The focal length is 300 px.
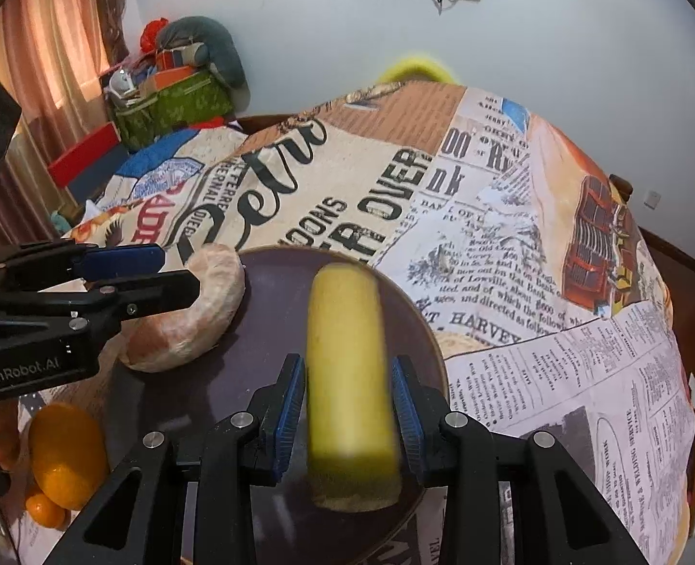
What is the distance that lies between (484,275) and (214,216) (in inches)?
9.69

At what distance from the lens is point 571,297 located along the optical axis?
182mm

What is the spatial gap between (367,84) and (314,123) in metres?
1.033

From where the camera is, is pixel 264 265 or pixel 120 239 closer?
pixel 264 265

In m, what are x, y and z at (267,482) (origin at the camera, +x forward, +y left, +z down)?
(0.063, 0.021, 0.051)

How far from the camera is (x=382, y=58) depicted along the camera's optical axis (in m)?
0.994

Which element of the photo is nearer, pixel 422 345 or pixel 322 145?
pixel 422 345

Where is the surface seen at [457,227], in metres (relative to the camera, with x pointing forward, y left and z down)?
(0.248, -0.097, -0.049)

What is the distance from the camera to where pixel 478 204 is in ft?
0.876

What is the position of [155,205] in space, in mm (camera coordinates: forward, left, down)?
(257, 199, -81)

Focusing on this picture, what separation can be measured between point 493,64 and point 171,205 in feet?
4.027

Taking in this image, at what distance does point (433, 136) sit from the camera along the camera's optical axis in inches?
12.91

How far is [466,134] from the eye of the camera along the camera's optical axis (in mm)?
330

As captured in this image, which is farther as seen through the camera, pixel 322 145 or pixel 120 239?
pixel 322 145

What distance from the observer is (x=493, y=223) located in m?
0.248

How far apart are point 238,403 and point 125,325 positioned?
0.091 m

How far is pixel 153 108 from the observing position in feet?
3.333

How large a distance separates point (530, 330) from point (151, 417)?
0.783ft

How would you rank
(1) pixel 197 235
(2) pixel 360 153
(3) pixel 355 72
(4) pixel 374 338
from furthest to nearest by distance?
1. (3) pixel 355 72
2. (2) pixel 360 153
3. (1) pixel 197 235
4. (4) pixel 374 338

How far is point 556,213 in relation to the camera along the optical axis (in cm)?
24.4

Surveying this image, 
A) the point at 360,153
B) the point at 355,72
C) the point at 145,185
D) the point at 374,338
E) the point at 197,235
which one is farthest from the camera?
the point at 355,72

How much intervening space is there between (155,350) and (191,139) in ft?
2.918

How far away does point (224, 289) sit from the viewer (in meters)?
0.164
